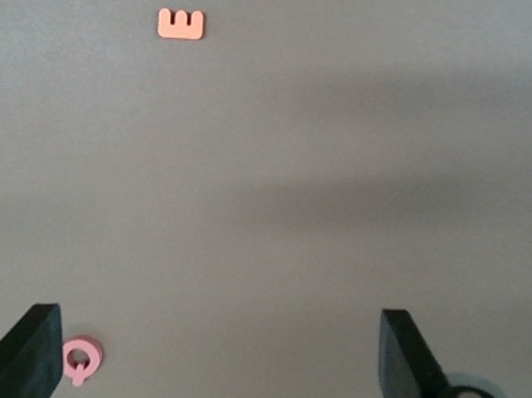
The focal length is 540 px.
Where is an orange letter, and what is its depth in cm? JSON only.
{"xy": [183, 24], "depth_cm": 38.9}
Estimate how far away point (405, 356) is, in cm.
12.2
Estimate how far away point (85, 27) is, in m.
0.39
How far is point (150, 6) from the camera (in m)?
0.39
